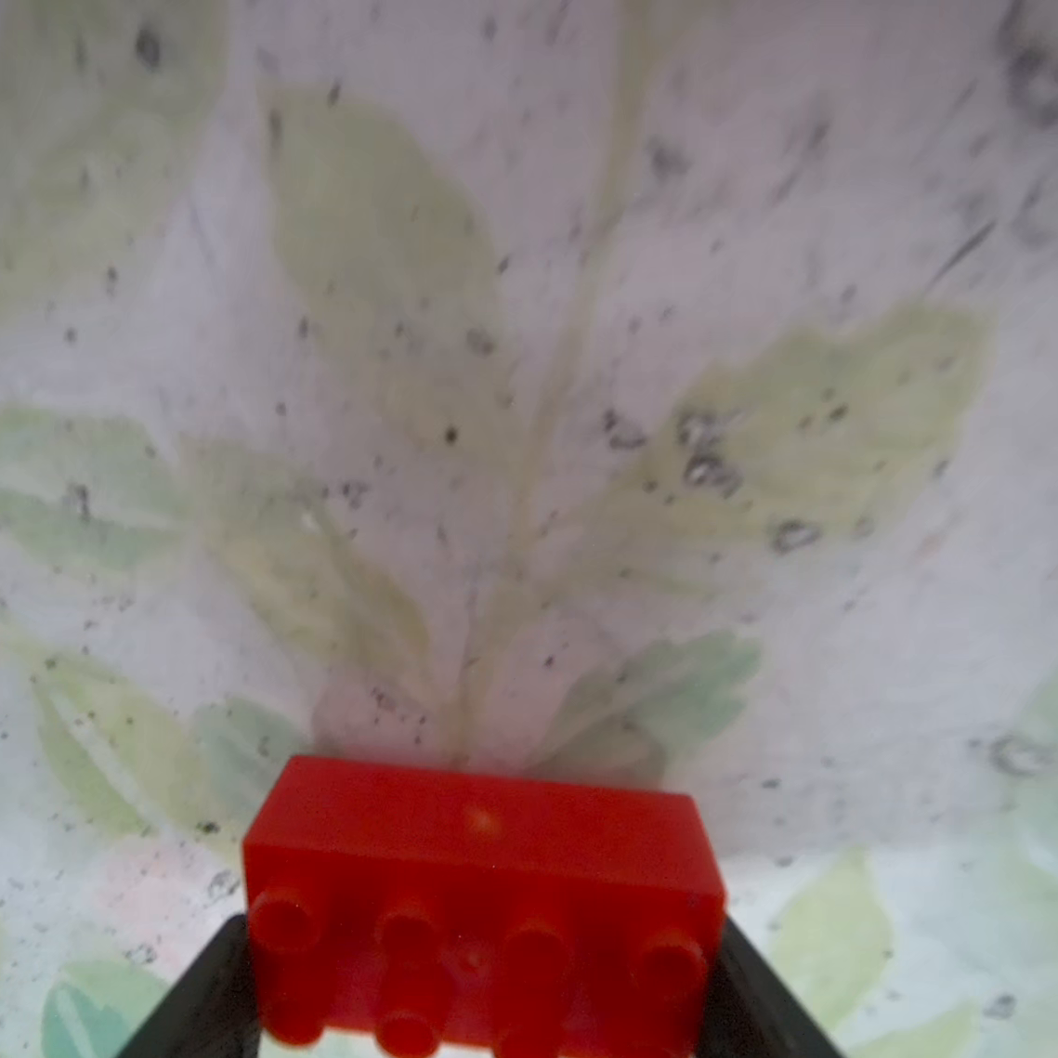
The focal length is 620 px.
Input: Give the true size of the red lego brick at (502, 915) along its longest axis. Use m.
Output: 0.061 m
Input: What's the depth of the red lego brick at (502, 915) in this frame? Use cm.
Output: 8.2 cm
